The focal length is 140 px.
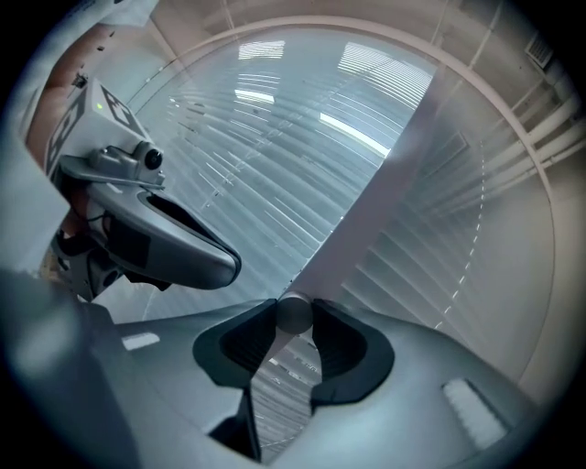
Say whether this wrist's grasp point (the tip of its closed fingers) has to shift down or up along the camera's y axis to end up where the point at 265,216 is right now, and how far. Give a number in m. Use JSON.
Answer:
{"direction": "up", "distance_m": 0.071}

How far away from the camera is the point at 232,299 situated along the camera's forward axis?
15.0 centimetres

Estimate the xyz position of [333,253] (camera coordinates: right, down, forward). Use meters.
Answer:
(0.034, 0.019, 0.114)

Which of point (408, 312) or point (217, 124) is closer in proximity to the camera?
point (408, 312)

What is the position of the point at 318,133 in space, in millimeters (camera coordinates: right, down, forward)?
(35, -140, 172)

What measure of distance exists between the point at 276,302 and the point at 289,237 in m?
0.075

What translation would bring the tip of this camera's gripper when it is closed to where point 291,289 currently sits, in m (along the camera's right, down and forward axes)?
(0.005, -0.005, 0.004)

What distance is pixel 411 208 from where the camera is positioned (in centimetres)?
13.4

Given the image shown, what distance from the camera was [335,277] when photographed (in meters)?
0.112

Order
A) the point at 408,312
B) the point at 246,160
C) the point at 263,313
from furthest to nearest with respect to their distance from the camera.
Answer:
the point at 246,160, the point at 408,312, the point at 263,313

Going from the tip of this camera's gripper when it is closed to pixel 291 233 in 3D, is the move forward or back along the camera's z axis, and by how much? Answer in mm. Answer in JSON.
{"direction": "forward", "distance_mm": 49}

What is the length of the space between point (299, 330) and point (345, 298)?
2.47 inches

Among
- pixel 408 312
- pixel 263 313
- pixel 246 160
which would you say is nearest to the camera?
pixel 263 313

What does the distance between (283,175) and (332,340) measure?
0.570 ft

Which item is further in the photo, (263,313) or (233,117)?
(233,117)

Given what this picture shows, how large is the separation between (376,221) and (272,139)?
0.178m

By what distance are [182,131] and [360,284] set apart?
424 millimetres

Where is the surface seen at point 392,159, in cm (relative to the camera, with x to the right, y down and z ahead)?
(10.4, -7.6, 11.9)

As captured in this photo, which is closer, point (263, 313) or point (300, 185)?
point (263, 313)

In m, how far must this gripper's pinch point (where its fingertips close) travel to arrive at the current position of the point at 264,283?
0.049

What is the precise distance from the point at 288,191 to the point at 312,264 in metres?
0.094

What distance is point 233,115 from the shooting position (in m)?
0.201

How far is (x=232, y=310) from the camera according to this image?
67mm

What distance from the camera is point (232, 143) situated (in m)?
0.190

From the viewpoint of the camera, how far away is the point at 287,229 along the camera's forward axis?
0.157 meters

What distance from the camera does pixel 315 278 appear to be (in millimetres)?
111

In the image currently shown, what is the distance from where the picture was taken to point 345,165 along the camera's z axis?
0.159m
